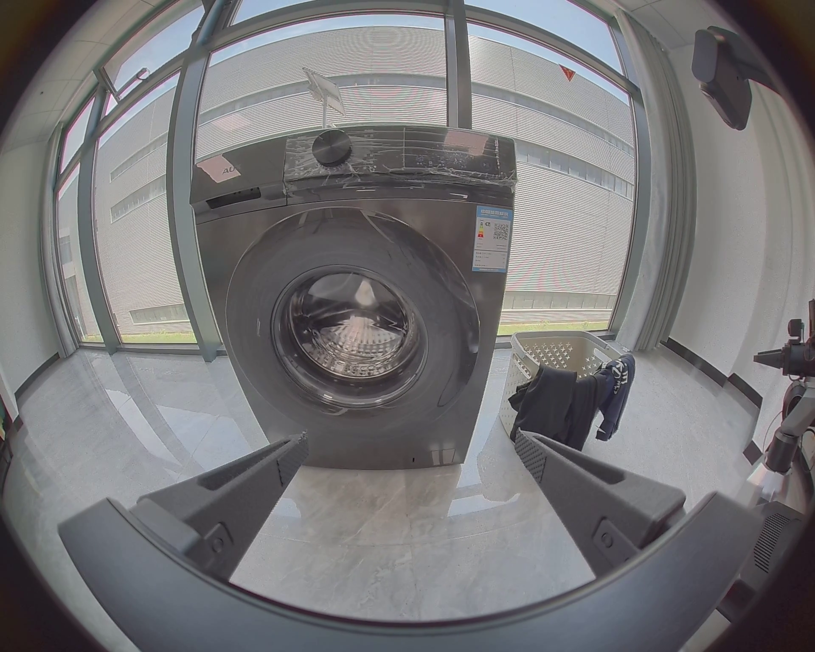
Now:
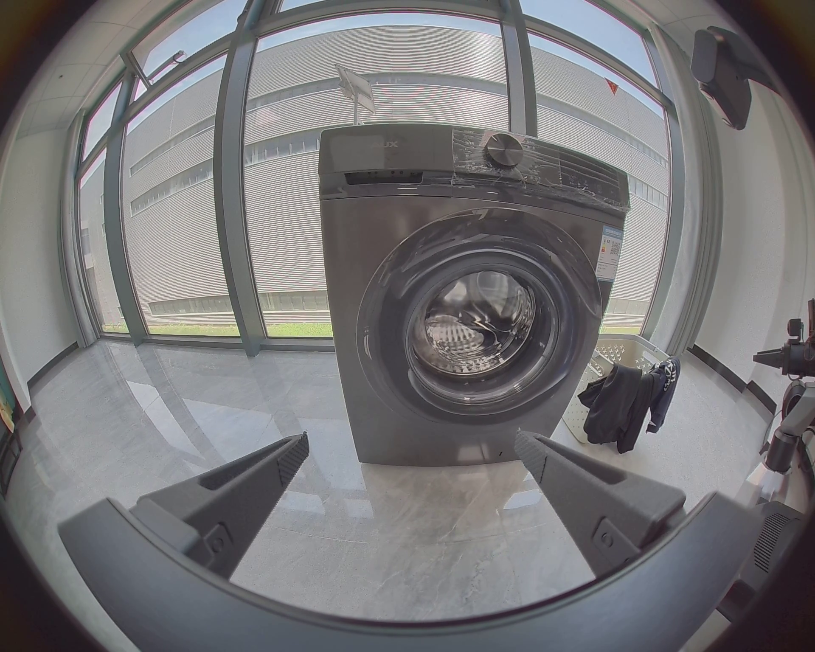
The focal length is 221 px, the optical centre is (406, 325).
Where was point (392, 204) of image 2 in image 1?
[242, 221]
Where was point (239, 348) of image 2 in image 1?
[198, 354]
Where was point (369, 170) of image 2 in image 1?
[221, 195]
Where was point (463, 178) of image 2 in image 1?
[294, 184]
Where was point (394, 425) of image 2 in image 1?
[294, 426]
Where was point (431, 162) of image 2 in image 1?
[265, 177]
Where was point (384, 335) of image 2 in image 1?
[256, 340]
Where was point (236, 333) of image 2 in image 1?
[196, 339]
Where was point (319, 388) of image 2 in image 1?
hidden
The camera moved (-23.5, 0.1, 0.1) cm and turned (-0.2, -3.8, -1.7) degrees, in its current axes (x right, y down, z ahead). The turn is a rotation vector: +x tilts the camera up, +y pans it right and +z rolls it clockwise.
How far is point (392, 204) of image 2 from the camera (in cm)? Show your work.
Same point in image 1: (242, 221)
Lens distortion: too large to triangulate
Estimated depth ≈ 31.9 cm
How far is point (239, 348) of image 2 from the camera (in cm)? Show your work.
Same point in image 1: (198, 354)
Lens distortion: too large to triangulate
Estimated depth ≈ 124.1 cm
